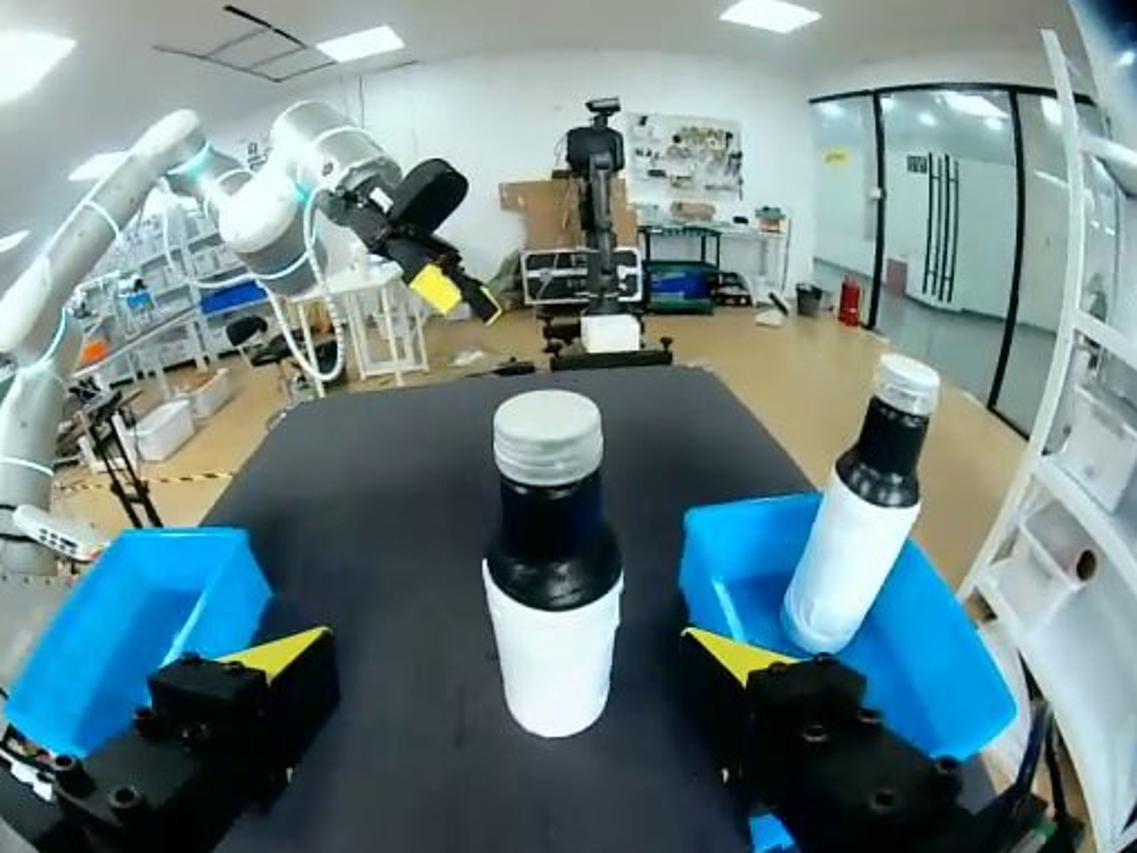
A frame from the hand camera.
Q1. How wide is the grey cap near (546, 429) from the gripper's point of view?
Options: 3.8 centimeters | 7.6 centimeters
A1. 3.8 centimeters

